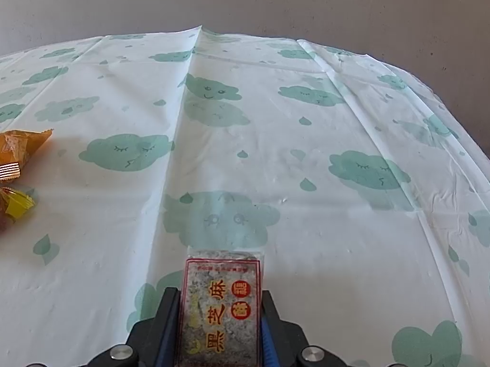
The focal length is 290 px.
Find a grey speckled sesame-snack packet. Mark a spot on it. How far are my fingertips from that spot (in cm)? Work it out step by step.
Where the fingertips would meet: at (217, 300), depth ≈ 12.9 cm
Grey speckled sesame-snack packet: at (219, 340), depth ≈ 10.0 cm
Ahead = object depth − fingertip depth = 10.0 − 12.9 = -2.9 cm
Right of the fingertips ≈ 0.0 cm
Down from the fingertips ≈ 0.7 cm
Distance = √(ahead² + right² + down²) = √((-2.9)² + 0.0² + 0.7²) = 3.0 cm
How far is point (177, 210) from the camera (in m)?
0.166
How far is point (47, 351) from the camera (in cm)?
10.8
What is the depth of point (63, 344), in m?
0.112
